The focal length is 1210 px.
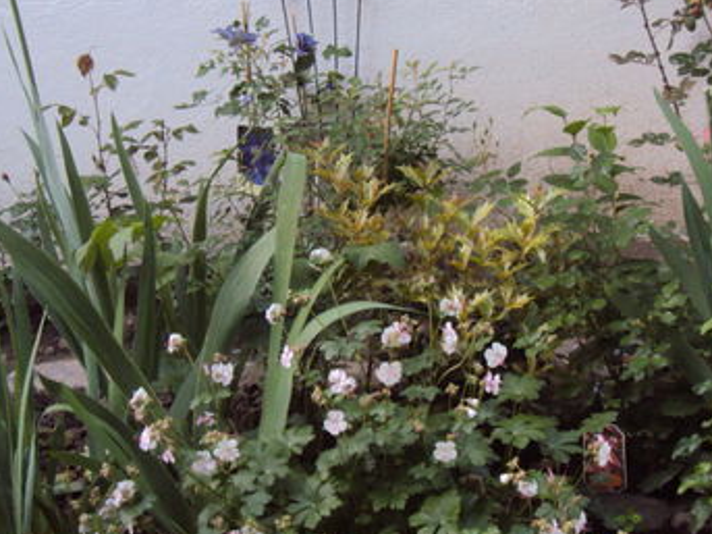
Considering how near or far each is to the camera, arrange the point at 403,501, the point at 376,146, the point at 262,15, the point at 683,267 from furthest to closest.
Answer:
the point at 262,15, the point at 376,146, the point at 683,267, the point at 403,501

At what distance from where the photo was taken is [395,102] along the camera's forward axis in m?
3.34

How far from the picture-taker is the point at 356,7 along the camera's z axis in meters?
3.76

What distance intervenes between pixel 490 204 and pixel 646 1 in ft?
4.90

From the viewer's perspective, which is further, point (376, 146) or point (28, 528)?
point (376, 146)

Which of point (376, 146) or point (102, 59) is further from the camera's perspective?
point (102, 59)

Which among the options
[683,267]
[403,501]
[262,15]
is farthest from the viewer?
[262,15]

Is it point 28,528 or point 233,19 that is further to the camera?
point 233,19

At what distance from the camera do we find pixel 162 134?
3.63 metres

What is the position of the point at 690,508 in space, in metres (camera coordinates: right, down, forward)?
(0.63, 0.46, 2.32)

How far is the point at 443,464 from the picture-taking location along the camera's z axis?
197 centimetres

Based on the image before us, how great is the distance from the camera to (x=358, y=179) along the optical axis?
2.68 meters

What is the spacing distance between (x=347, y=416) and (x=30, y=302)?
1.82 m

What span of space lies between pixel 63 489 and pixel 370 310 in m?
0.68

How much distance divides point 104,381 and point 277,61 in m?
1.54

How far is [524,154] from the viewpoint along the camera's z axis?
378 centimetres

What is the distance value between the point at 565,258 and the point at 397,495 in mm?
669

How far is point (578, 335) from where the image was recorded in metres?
2.39

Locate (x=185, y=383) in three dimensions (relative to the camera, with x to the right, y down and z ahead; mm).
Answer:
(-319, 218, 2256)

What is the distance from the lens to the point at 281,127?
319cm

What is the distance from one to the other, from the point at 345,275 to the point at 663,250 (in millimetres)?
615

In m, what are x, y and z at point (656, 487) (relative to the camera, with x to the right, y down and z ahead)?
(0.57, 0.42, 2.31)

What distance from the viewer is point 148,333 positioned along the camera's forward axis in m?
2.34
